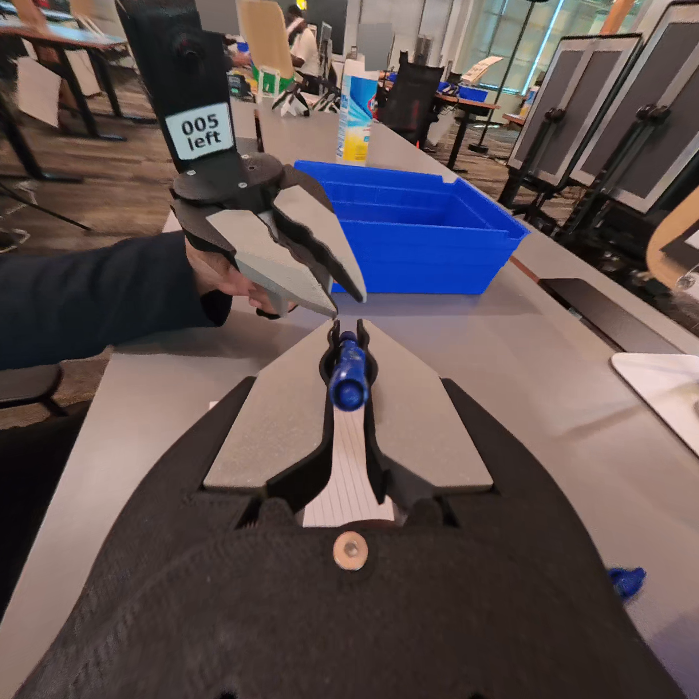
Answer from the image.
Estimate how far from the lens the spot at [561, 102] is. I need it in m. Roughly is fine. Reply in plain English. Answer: From the viewpoint of this photo, the spot at [561, 102] is 0.82 m away.
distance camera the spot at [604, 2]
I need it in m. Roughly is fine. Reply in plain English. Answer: Along the camera's viewing axis, the spot at [604, 2] is 4.93 m out.
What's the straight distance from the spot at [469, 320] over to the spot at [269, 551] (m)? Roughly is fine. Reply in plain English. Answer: Measured in 3D, the distance from the spot at [469, 320] to the spot at [269, 551] is 0.39 m.
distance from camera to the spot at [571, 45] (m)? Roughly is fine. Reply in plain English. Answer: Looking through the camera, the spot at [571, 45] is about 0.79 m away.
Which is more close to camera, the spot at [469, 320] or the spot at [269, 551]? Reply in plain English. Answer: Measured from the camera, the closer of the spot at [469, 320] and the spot at [269, 551] is the spot at [269, 551].
